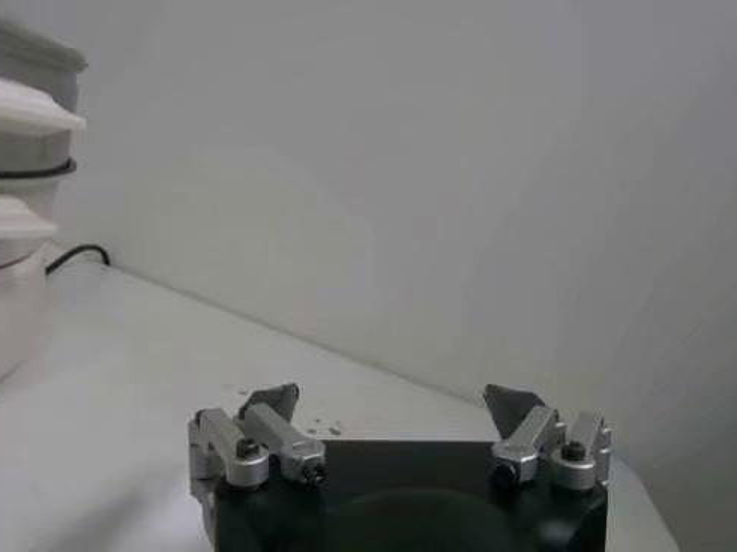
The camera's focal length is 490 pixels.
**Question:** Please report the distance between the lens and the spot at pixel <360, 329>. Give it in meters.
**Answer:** around 0.538 meters

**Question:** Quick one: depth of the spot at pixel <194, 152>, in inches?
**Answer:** around 21.7 inches

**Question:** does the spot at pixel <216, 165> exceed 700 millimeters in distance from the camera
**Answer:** nope

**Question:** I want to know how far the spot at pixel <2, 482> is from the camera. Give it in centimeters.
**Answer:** around 25.8 centimeters

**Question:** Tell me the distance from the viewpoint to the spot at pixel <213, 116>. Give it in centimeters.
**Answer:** around 54.3 centimeters

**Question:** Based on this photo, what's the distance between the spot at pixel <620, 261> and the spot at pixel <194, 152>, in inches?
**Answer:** around 18.2 inches

